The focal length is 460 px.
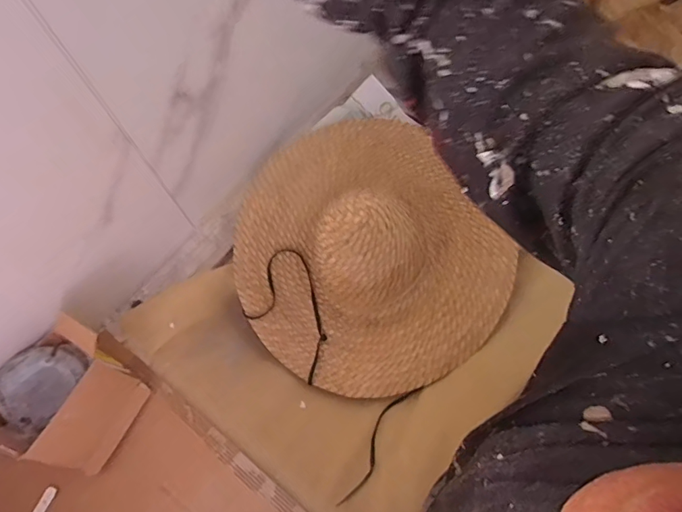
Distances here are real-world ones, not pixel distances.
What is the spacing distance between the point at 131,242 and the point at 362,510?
0.516 metres

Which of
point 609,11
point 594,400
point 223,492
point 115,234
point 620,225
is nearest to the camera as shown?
point 620,225

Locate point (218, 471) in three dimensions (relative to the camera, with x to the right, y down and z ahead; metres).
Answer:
(-0.165, 0.290, 0.620)

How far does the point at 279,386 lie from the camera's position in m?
0.716

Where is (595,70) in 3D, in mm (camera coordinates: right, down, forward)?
(109, -79, 197)

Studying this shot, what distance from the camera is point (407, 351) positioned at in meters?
0.695

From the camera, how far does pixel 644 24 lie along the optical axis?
0.782 metres

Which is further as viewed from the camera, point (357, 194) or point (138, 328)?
point (138, 328)

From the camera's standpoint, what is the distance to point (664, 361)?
18.1 centimetres

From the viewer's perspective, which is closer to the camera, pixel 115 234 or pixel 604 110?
pixel 604 110

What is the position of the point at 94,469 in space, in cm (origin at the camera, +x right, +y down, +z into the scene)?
(-32.4, 28.0, 60.4)

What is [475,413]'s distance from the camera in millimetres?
639

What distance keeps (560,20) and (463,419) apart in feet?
1.824

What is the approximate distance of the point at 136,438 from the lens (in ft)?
2.118

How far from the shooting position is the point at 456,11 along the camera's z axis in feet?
0.764

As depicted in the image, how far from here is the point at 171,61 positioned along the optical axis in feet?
1.791

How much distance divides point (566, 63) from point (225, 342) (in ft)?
2.110

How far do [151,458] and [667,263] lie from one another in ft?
2.170

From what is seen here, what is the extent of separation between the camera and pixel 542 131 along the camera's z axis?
8.37 inches

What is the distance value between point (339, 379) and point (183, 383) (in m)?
0.235

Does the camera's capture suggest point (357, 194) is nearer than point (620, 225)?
No

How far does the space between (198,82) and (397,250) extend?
13.80 inches

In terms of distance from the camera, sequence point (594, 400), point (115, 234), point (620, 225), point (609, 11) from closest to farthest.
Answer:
1. point (620, 225)
2. point (594, 400)
3. point (115, 234)
4. point (609, 11)
